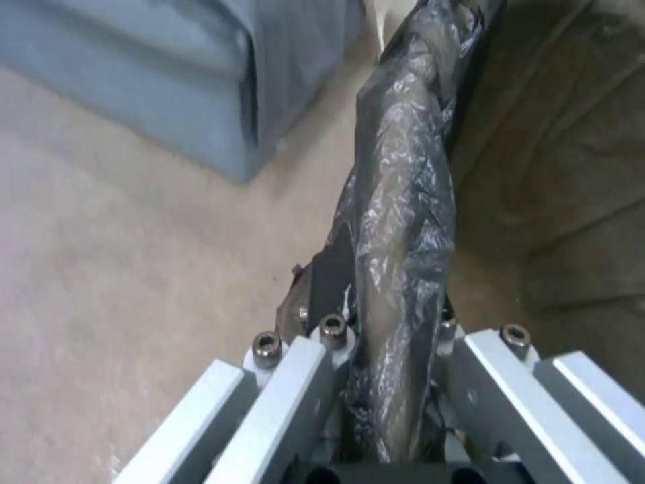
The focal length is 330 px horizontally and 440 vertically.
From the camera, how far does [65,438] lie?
1.204 feet

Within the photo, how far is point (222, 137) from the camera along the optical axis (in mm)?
541

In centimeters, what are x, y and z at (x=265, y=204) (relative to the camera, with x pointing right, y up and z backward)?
(-10.2, 5.5, -58.9)

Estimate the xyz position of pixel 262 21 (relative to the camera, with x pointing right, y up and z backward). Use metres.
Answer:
(-0.074, 0.207, -0.405)

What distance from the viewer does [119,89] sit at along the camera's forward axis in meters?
0.593

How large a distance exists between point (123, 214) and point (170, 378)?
25.1 centimetres

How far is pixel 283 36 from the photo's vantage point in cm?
45.8

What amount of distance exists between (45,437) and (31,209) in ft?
1.006

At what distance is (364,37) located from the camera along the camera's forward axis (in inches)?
33.20

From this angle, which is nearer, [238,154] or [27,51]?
[238,154]

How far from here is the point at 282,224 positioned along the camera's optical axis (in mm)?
570

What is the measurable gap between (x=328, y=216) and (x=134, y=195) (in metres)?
0.337

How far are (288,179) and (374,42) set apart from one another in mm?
403

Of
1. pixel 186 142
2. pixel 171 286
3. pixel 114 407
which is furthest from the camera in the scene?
pixel 186 142

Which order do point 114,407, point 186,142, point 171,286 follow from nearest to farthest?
point 114,407 < point 171,286 < point 186,142

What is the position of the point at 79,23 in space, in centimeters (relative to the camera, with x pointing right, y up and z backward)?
(-40.3, 27.7, -54.3)

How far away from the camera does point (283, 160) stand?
65.4 centimetres

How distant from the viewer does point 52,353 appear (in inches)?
16.38

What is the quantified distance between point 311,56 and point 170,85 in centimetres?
23.2

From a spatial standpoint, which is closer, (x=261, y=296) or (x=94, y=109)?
(x=261, y=296)

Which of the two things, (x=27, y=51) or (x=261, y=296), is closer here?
(x=261, y=296)

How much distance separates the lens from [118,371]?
1.349ft

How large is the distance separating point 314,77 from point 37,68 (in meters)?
0.575
